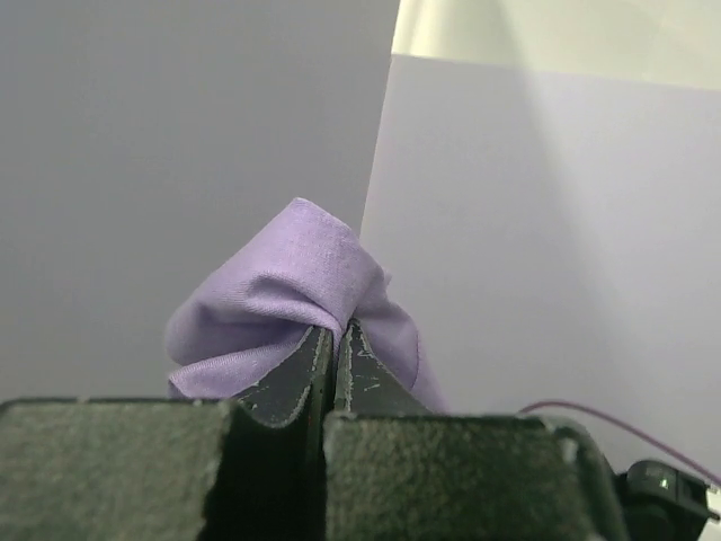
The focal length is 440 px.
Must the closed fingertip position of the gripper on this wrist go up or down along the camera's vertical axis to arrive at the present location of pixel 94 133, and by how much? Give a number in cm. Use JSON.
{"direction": "up", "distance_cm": 16.5}

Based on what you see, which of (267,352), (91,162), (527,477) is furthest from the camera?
(91,162)

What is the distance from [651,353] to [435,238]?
409 millimetres

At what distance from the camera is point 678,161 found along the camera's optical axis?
2.202 ft

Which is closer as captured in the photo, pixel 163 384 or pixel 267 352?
pixel 267 352

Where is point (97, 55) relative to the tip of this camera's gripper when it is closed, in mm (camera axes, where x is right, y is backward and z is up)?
(-260, -294, 239)

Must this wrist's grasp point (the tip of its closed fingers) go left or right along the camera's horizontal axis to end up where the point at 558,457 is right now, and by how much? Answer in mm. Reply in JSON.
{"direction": "right", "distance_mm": 20}

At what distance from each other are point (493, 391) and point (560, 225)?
330 mm

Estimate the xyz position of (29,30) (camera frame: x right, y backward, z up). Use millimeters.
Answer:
(-297, -395, 219)

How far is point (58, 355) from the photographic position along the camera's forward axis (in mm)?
491

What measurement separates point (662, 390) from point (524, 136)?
0.472 meters

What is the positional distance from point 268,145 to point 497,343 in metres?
0.532

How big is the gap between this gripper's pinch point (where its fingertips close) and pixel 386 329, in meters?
0.019

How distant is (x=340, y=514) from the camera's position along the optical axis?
29 millimetres

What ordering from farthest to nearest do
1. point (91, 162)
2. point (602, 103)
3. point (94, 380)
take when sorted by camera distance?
point (602, 103) > point (94, 380) > point (91, 162)

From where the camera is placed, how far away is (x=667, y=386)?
688 millimetres

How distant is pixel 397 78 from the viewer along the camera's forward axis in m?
0.874

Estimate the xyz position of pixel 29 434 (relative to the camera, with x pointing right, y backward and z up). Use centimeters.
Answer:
(-2.4, -3.2, -1.2)

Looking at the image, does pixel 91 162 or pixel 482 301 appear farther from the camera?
pixel 482 301

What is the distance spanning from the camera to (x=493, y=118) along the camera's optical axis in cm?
79.0

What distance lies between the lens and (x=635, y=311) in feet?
2.303

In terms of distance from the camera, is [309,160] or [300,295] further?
[309,160]

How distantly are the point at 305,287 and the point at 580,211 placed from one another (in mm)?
729

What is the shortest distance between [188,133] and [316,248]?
1.602 feet

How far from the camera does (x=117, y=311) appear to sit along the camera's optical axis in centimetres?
54.0

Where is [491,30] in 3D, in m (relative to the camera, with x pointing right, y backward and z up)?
(0.240, -0.789, 0.437)

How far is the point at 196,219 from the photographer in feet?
1.947
